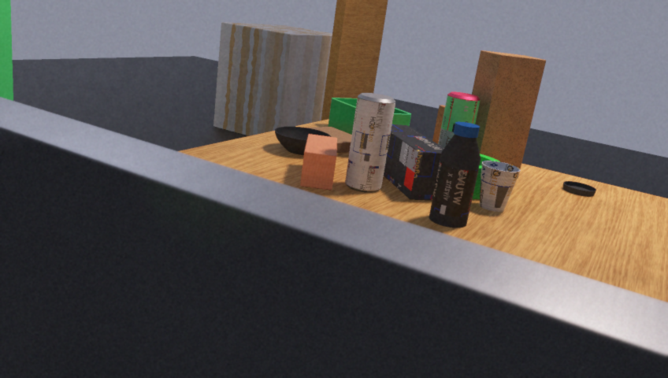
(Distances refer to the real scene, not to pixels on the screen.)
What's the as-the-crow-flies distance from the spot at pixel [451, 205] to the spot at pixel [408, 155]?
around 133 millimeters
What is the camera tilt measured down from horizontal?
around 18°
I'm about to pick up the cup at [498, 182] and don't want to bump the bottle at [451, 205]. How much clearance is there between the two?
around 64 millimeters
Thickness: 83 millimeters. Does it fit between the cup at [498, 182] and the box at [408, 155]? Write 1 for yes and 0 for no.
0
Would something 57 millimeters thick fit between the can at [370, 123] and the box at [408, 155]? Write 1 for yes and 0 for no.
0
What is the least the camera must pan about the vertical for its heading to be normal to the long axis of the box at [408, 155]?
around 74°
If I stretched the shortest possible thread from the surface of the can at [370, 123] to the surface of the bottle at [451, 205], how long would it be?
around 94 millimeters
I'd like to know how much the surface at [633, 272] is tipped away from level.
around 0°
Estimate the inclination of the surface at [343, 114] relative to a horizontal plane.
around 90°
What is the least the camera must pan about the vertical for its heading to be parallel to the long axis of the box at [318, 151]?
around 2°
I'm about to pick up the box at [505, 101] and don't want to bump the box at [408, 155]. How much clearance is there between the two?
around 112 millimeters
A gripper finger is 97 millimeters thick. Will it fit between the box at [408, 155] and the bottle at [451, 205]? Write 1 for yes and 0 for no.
0
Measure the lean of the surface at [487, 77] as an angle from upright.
around 0°
